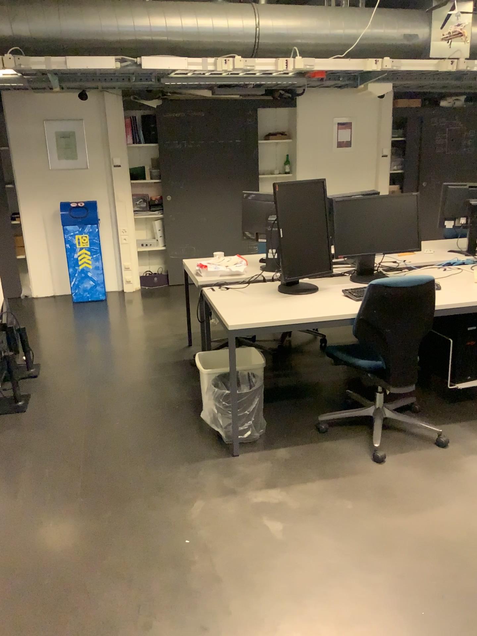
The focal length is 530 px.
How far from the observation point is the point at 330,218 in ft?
10.4

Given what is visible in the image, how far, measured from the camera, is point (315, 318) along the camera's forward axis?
2.67 meters

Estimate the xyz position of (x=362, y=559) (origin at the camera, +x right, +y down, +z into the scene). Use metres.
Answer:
(0.48, 0.96, 2.04)

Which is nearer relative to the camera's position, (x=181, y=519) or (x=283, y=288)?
(x=181, y=519)

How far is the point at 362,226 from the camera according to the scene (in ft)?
10.6

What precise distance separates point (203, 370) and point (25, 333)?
1.99m

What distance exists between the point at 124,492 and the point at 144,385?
1215 millimetres

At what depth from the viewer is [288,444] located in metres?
2.88

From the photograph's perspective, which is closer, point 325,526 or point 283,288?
point 325,526

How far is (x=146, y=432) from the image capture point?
303 cm

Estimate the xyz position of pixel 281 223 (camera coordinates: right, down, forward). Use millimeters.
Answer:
(239, -483, 2920)

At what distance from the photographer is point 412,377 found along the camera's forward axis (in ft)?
9.07

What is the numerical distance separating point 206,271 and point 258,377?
0.86 metres

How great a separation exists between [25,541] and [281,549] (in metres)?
1.06

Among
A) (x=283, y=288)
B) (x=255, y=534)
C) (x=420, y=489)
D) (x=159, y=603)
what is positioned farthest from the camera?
(x=283, y=288)

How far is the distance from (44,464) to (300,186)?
80.9 inches

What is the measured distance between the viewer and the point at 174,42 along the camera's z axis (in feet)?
13.6

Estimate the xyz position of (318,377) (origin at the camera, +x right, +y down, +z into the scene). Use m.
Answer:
(0.57, 0.47, 3.72)

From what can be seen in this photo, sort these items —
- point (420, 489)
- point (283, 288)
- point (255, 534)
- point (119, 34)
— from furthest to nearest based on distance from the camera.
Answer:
point (119, 34)
point (283, 288)
point (420, 489)
point (255, 534)

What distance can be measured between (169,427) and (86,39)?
3013mm

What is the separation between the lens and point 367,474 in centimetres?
257

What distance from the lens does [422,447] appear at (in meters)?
2.79
